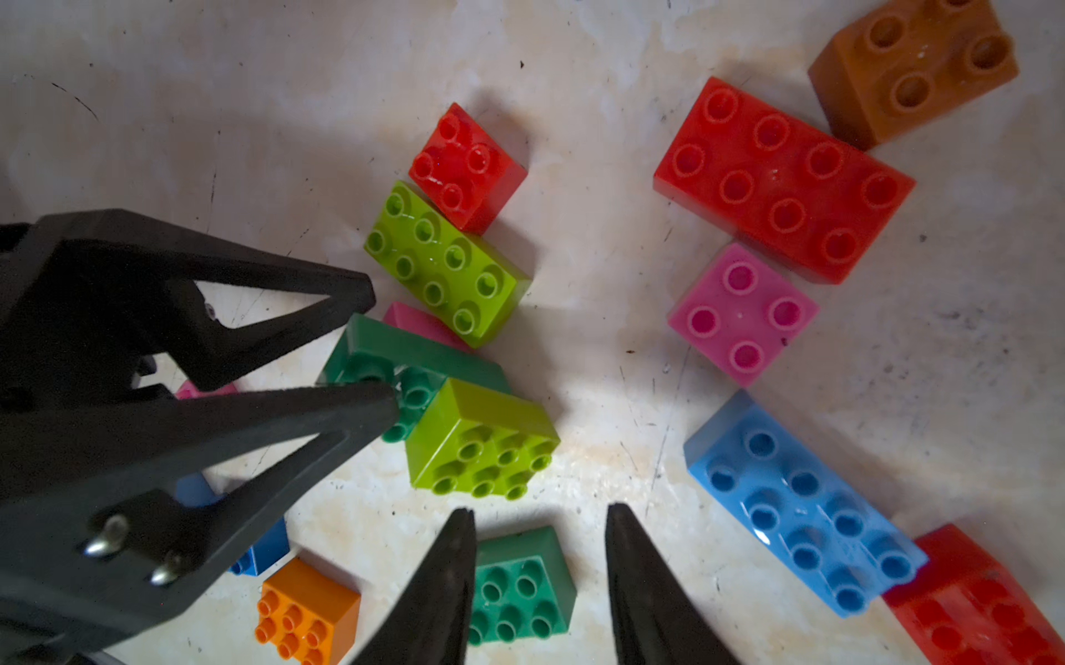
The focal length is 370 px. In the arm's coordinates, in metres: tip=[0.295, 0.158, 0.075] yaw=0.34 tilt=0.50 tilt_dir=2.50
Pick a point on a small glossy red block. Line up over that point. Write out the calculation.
Small glossy red block: pixel (793, 190)
Going straight down, the gripper lands at: (583, 447)
Gap right in the picture ≈ 0.066 m
Gap up in the picture ≈ 0.088 m
Picture right, in the arm's axes = (cos(yaw), sin(yaw)) = (cos(0.34), sin(0.34)) = (0.943, 0.333)
Picture up, in the arm's axes = (-sin(yaw), cos(yaw)) = (-0.333, 0.943)
Move = gap right × picture right + gap up × picture up = 0.066 × (0.943, 0.333) + 0.088 × (-0.333, 0.943) = (0.033, 0.105) m
Goal = tip + move = (0.295, 0.158) + (0.033, 0.105) = (0.328, 0.263) m
Distance to move = √(0.033² + 0.105²) = 0.110 m
Lined up before moving (within 0.02 m)? 0.110 ≥ 0.02, so no
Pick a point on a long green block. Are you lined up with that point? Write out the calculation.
Long green block: pixel (471, 287)
Going straight down, the gripper lands at: (583, 447)
Gap right in the picture ≈ -0.039 m
Gap up in the picture ≈ 0.063 m
Picture right, in the arm's axes = (cos(yaw), sin(yaw)) = (cos(0.34), sin(0.34)) = (0.943, 0.333)
Picture up, in the arm's axes = (-sin(yaw), cos(yaw)) = (-0.333, 0.943)
Move = gap right × picture right + gap up × picture up = -0.039 × (0.943, 0.333) + 0.063 × (-0.333, 0.943) = (-0.058, 0.046) m
Goal = tip + move = (0.295, 0.158) + (-0.058, 0.046) = (0.237, 0.204) m
Distance to move = √((-0.058)² + 0.046²) = 0.074 m
Lined up (within 0.02 m)? 0.074 ≥ 0.02, so no
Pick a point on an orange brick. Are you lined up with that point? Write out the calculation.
Orange brick: pixel (308, 610)
Going straight down, the gripper lands at: (583, 447)
Gap right in the picture ≈ -0.138 m
Gap up in the picture ≈ -0.089 m
Picture right, in the arm's axes = (cos(yaw), sin(yaw)) = (cos(0.34), sin(0.34)) = (0.943, 0.333)
Picture up, in the arm's axes = (-sin(yaw), cos(yaw)) = (-0.333, 0.943)
Move = gap right × picture right + gap up × picture up = -0.138 × (0.943, 0.333) + (-0.089) × (-0.333, 0.943) = (-0.100, -0.130) m
Goal = tip + move = (0.295, 0.158) + (-0.100, -0.130) = (0.195, 0.028) m
Distance to move = √((-0.100)² + (-0.130)²) = 0.164 m
Lined up (within 0.02 m)? 0.164 ≥ 0.02, so no
